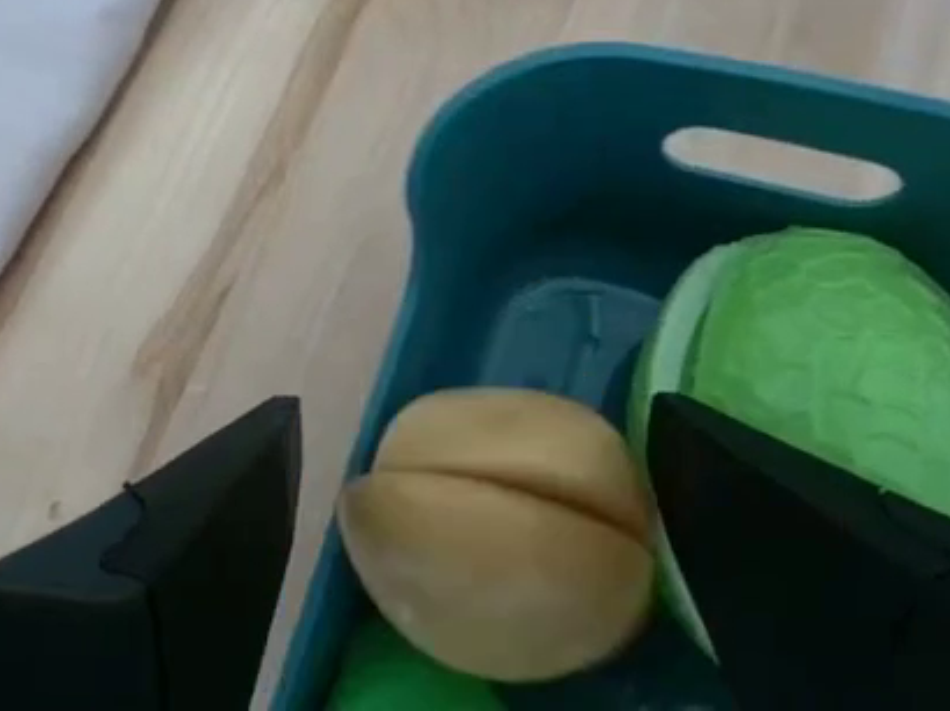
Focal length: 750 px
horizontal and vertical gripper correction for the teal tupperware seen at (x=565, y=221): 2.0 cm right; 2.0 cm up
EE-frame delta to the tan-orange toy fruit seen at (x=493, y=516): 0.1 cm right; 0.2 cm down; 1.9 cm back
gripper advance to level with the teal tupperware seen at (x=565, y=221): 4.1 cm
